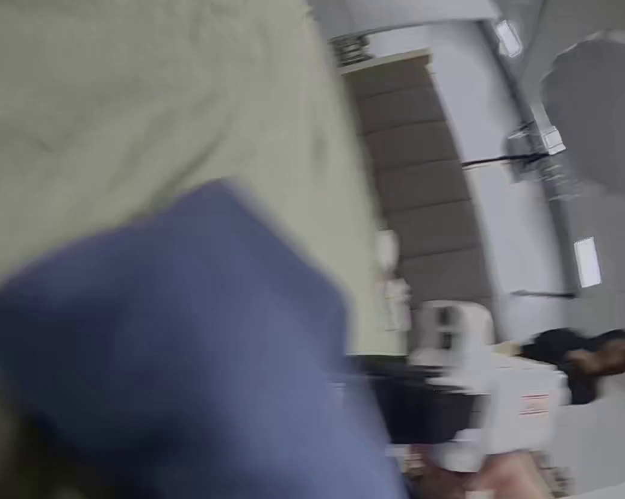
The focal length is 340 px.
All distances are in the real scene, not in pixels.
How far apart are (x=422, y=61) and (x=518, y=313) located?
4.564 m

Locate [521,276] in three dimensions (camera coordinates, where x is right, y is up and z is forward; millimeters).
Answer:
(3280, -306, 4742)

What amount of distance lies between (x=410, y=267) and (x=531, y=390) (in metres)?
0.905

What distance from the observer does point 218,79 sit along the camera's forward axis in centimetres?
18.4

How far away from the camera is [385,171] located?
116.3 cm

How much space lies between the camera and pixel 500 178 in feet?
17.044

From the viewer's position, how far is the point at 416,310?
1047 mm

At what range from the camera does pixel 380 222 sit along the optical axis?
1.138m

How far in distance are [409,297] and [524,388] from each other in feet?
2.921

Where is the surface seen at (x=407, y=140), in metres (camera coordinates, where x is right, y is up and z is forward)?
(0.332, 0.394, 1.164)

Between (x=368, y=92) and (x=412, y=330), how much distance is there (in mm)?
899

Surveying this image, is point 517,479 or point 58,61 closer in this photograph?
point 58,61

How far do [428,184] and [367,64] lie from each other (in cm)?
58.6

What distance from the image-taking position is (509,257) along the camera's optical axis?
15.918 ft

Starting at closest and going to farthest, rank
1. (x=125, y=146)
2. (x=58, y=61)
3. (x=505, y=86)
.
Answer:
(x=58, y=61)
(x=125, y=146)
(x=505, y=86)

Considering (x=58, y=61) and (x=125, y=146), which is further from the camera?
(x=125, y=146)

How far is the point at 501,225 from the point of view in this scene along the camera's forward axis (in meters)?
4.998

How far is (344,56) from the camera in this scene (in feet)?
30.468

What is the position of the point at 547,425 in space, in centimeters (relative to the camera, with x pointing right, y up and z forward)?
(18.0, -12.3, 19.4)

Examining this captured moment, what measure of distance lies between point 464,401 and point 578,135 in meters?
1.646

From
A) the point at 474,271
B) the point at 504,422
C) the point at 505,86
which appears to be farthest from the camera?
the point at 505,86

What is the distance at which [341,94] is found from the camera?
1.104 metres

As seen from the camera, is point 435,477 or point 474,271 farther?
point 474,271
